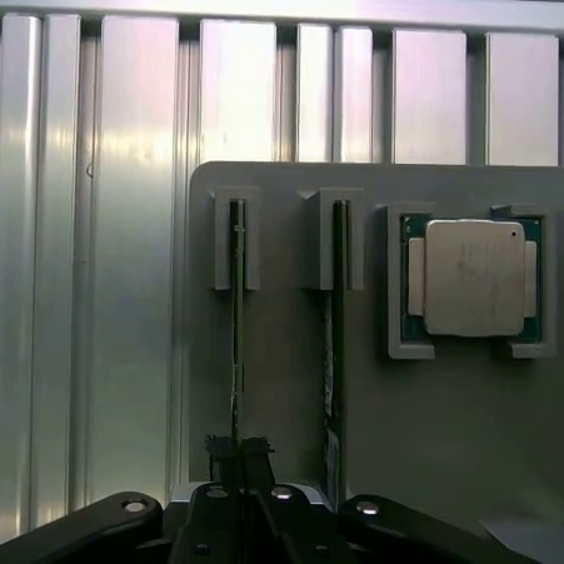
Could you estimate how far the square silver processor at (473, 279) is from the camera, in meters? Roughly 0.18 meters.
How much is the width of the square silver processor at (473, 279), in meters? 0.04 meters
